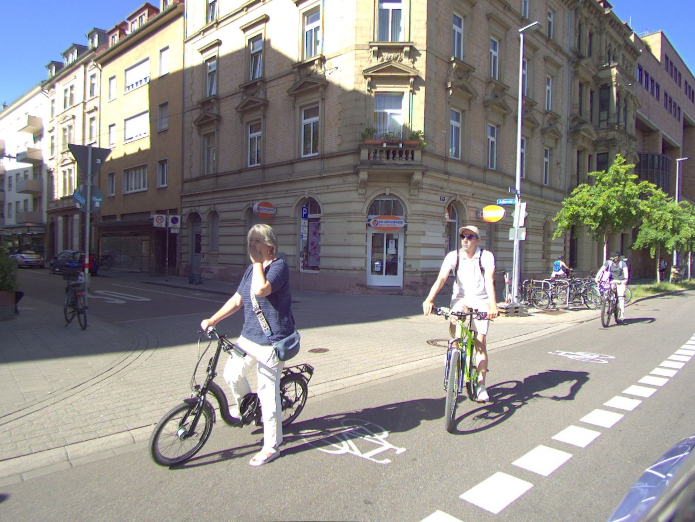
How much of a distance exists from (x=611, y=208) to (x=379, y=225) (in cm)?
1109

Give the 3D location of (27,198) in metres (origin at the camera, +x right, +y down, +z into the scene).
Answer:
(-31.16, -5.89, 39.60)

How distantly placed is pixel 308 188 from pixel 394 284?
5117 millimetres

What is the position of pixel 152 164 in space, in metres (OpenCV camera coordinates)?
(-11.79, -5.62, 25.17)

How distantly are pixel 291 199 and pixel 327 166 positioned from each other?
2226 mm

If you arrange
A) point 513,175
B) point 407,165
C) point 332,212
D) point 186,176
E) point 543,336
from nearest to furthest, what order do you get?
1. point 543,336
2. point 407,165
3. point 332,212
4. point 513,175
5. point 186,176

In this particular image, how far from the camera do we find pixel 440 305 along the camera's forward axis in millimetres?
4162

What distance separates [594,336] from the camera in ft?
30.3

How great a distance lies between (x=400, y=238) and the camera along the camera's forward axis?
16.7 meters

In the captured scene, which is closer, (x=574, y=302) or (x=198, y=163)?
(x=574, y=302)

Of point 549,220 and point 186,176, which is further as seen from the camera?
point 549,220

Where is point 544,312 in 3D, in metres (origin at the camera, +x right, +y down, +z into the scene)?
(5.61, 1.41, 12.84)

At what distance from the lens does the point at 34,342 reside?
22.3 feet

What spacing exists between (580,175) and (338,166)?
16.8 metres

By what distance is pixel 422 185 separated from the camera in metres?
16.4

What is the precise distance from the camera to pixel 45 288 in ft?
53.0

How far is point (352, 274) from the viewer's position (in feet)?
53.5

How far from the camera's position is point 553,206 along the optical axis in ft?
79.6

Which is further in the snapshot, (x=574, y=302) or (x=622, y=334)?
(x=574, y=302)

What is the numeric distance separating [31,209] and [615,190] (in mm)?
46172

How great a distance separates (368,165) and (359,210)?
1.70 metres

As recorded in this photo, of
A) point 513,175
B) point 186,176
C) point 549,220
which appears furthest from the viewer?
point 549,220

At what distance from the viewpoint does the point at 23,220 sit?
36356mm
